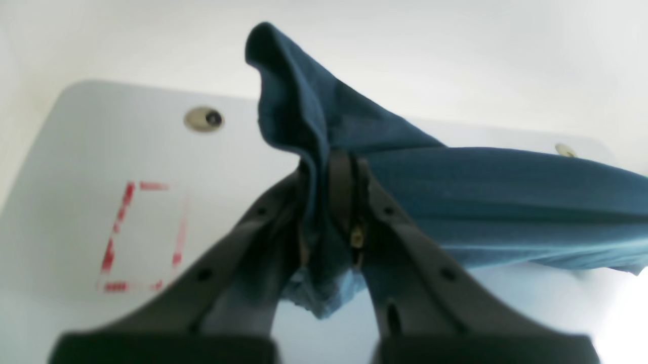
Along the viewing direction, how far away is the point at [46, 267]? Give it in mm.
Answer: 299
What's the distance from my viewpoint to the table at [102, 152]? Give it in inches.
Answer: 15.1
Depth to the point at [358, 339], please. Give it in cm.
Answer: 34.2
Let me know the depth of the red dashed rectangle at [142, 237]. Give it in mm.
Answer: 339
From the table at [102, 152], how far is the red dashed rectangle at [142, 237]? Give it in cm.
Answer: 14.9
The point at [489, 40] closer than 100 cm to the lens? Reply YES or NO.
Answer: YES
